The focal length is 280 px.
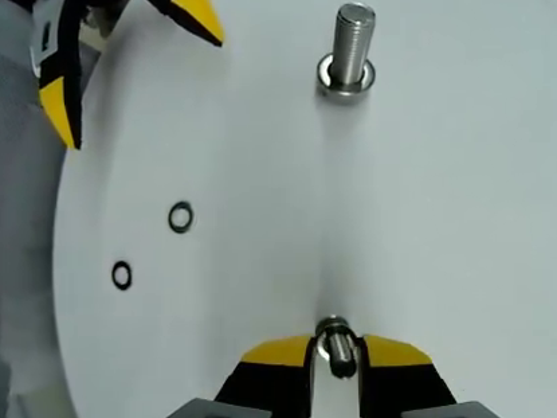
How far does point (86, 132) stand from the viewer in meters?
0.19

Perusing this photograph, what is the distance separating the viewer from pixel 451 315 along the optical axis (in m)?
0.14

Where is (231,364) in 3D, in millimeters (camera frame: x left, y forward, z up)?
(30, 146, -89)

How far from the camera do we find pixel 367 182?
0.16 m

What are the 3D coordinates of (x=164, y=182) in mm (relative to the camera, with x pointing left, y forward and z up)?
(74, 173, 17)

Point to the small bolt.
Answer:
(337, 348)

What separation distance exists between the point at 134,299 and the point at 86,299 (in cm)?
4.9

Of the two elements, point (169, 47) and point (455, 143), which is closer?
point (455, 143)

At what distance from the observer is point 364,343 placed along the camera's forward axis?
0.10 meters

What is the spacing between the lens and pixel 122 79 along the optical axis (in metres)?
0.20

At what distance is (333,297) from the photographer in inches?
5.78

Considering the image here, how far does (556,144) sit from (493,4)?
175mm

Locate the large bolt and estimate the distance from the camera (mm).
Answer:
(348, 51), 127 mm

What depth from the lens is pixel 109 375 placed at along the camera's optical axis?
0.15 metres

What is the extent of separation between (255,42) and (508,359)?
0.949 feet

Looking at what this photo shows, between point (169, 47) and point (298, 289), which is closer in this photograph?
point (298, 289)

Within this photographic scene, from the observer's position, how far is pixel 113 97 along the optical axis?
0.20 metres

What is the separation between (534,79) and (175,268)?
32.7 cm
